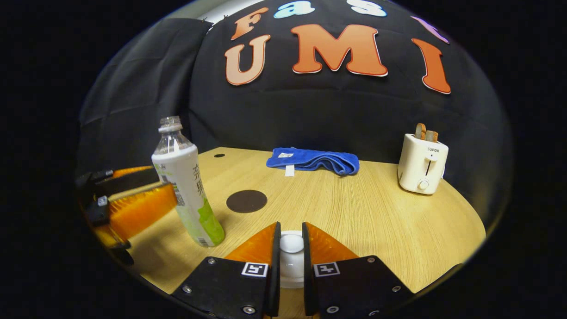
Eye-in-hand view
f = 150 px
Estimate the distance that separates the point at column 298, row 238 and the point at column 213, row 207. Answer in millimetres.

About 254mm.

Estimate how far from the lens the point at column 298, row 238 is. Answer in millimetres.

Looks like 116mm.

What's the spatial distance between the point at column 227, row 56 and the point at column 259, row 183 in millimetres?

I'd say 761mm.

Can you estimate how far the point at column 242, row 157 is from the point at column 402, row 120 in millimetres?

They're about 658mm apart.

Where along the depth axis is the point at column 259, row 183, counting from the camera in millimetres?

Around 406mm.

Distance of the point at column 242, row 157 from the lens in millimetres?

624mm from the camera.

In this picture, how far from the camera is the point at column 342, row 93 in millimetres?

The point at column 342, row 93 sits about 430mm away.

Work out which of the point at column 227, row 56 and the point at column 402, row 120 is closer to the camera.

Looks like the point at column 402, row 120.

